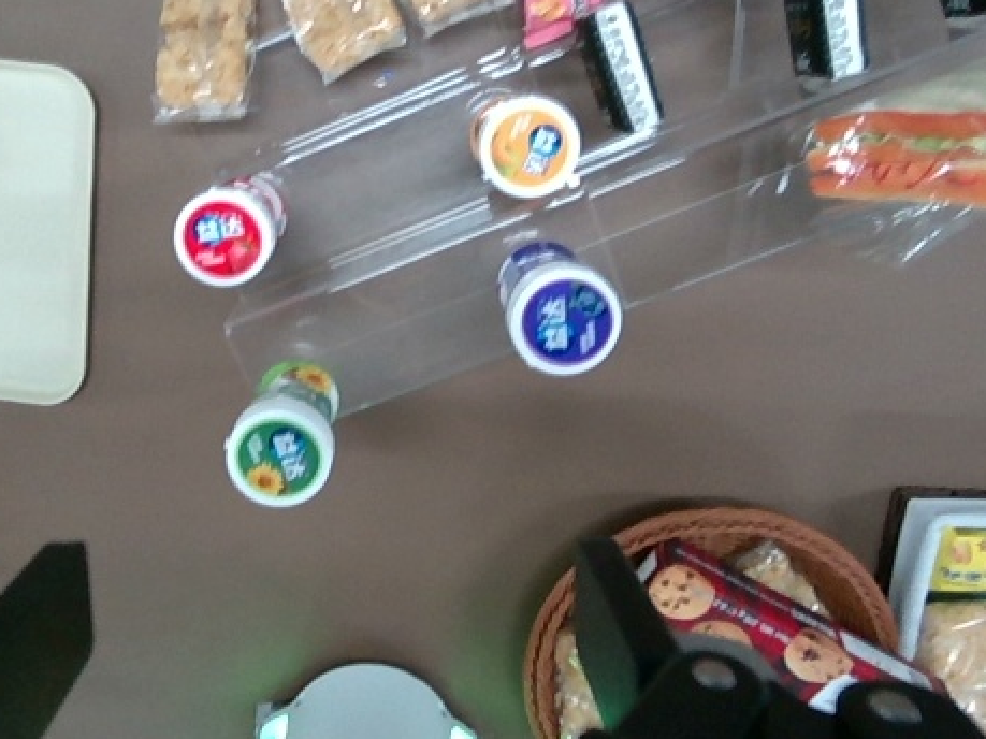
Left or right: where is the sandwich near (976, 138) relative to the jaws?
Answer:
right
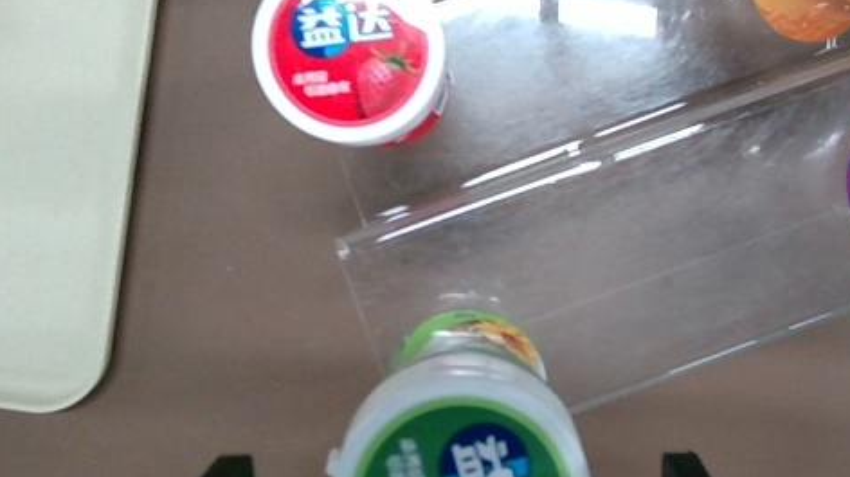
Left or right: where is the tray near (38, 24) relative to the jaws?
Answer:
left
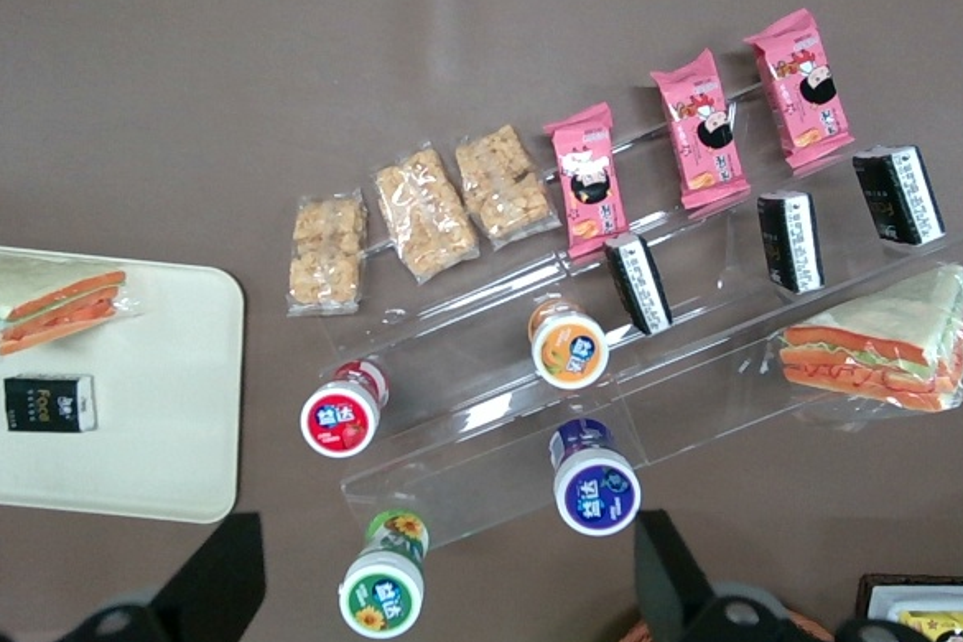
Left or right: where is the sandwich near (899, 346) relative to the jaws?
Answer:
right
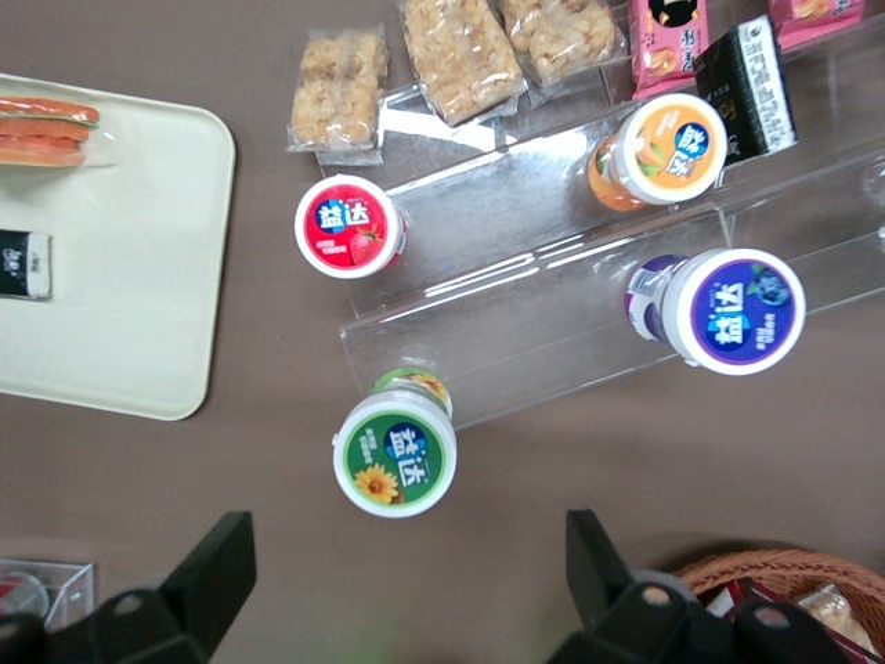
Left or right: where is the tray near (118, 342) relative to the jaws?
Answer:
left
